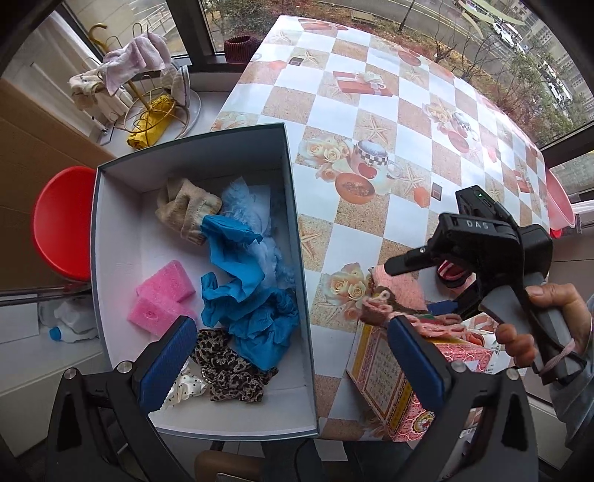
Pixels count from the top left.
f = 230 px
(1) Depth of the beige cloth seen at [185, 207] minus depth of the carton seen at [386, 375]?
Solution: Approximately 4.9 cm
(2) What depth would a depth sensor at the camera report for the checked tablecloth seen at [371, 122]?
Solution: Approximately 28.2 cm
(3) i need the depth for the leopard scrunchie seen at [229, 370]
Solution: Approximately 21.7 cm
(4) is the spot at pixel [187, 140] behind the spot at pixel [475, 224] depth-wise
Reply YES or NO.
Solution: YES
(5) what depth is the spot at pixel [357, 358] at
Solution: Approximately 23.3 cm
